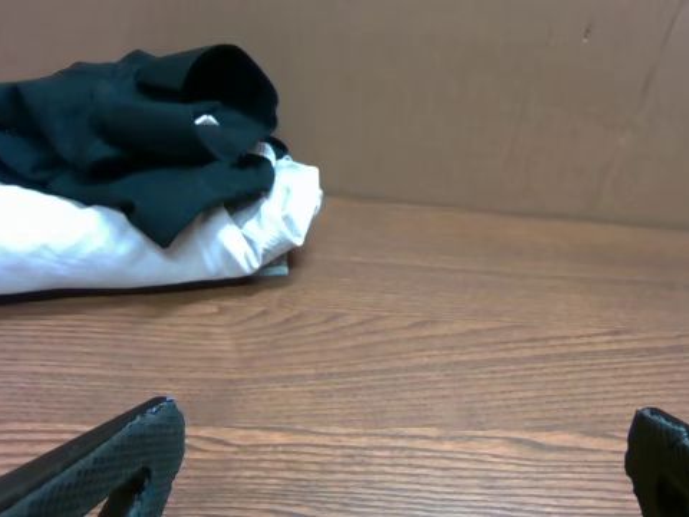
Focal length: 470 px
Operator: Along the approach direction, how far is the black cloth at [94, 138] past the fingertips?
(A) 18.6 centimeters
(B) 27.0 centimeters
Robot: B
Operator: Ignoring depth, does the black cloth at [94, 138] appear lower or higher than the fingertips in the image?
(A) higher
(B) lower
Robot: A
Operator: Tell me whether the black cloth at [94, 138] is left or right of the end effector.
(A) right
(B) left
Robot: B
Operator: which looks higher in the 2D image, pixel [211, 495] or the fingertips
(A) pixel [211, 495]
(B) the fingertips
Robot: B
